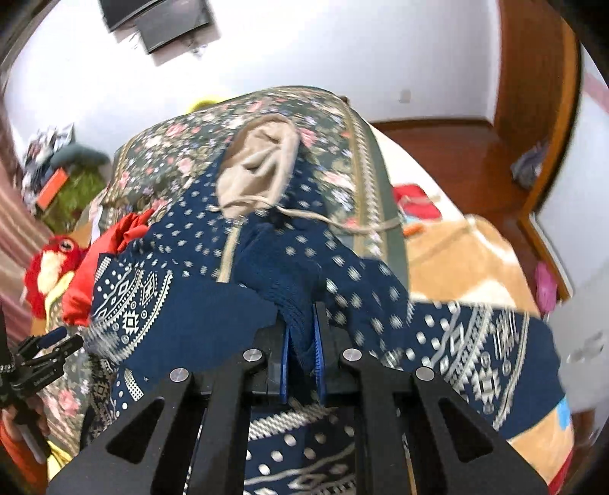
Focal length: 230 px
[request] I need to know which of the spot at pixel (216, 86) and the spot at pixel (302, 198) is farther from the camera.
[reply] spot at pixel (216, 86)
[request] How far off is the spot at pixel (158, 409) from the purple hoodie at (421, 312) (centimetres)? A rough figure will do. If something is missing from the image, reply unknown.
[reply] unknown
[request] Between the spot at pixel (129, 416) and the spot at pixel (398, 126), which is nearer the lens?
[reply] spot at pixel (129, 416)
